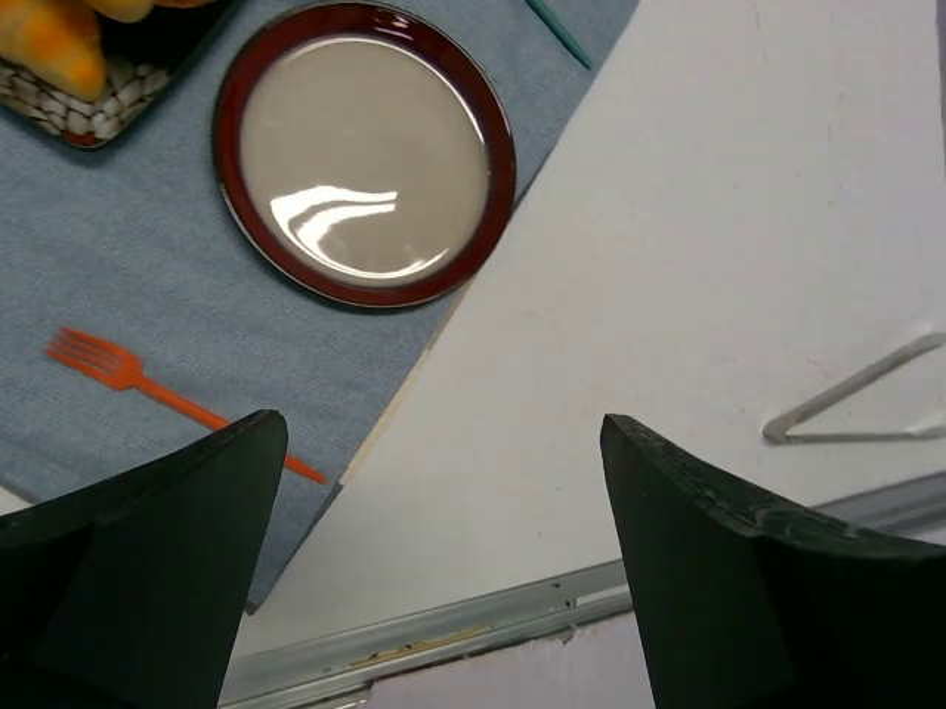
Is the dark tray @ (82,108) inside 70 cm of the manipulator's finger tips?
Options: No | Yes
Yes
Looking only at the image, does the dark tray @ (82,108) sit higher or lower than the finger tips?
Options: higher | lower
higher
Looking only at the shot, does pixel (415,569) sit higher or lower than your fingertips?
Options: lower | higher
lower
